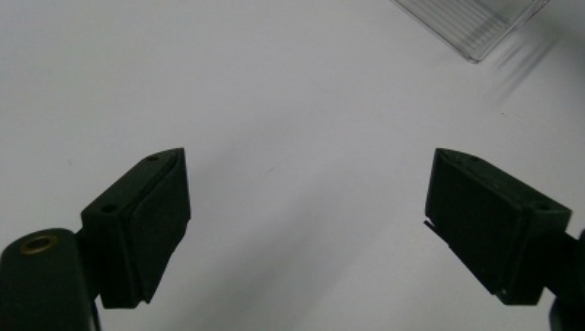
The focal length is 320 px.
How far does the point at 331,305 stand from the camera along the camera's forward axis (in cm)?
16.4

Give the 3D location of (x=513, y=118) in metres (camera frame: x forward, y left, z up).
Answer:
(0.262, -0.183, 0.039)

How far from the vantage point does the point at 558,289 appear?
67 millimetres

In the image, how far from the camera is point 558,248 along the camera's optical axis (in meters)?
0.069

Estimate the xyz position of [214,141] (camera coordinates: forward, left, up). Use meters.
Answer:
(0.195, 0.049, 0.015)

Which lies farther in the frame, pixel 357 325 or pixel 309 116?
pixel 309 116

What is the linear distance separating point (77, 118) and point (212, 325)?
0.463ft

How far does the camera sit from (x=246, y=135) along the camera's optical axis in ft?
0.661

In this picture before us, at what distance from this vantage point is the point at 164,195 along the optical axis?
83mm

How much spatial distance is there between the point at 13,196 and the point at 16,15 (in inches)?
5.33

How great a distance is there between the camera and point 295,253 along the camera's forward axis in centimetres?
17.3

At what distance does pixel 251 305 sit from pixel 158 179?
0.100 m

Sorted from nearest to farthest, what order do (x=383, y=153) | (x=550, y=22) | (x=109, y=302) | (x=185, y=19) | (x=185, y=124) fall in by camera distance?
(x=109, y=302), (x=185, y=124), (x=383, y=153), (x=185, y=19), (x=550, y=22)

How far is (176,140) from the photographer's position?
0.622ft

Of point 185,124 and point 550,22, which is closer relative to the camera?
point 185,124

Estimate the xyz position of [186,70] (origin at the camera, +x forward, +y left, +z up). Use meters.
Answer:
(0.216, 0.073, 0.066)

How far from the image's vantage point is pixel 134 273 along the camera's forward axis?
0.070 m

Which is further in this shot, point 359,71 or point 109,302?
point 359,71

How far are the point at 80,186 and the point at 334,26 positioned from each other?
8.80 inches

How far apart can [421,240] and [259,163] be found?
110 millimetres

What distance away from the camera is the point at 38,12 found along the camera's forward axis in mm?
213

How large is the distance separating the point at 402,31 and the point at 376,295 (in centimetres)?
23.1

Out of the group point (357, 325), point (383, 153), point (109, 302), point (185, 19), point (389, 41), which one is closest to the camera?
point (109, 302)
